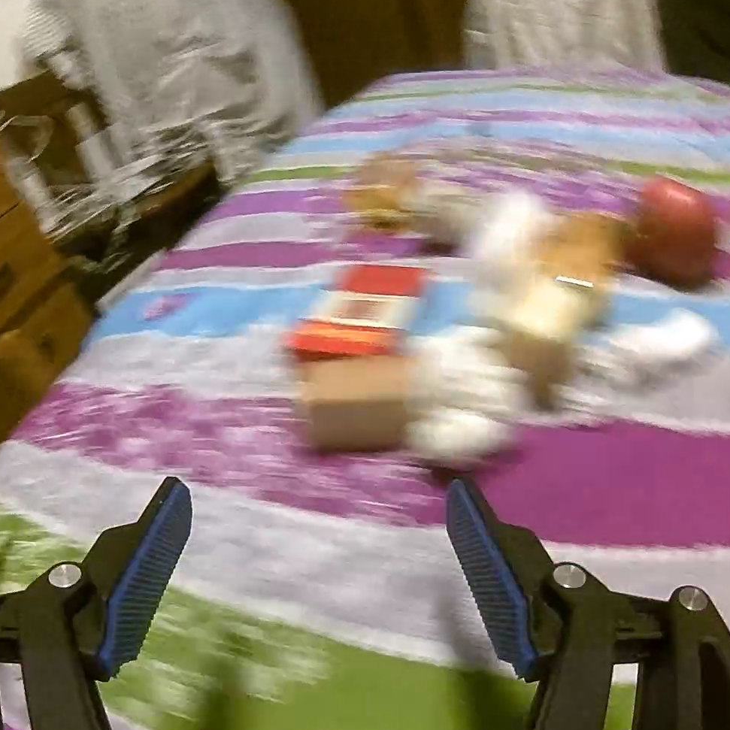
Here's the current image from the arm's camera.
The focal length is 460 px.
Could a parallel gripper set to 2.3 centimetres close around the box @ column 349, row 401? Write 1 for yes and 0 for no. 0
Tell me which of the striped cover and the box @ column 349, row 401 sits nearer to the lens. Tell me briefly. The striped cover, by the look of it.
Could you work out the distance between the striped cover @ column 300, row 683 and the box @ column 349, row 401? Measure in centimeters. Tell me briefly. Close to 11.0 centimetres.
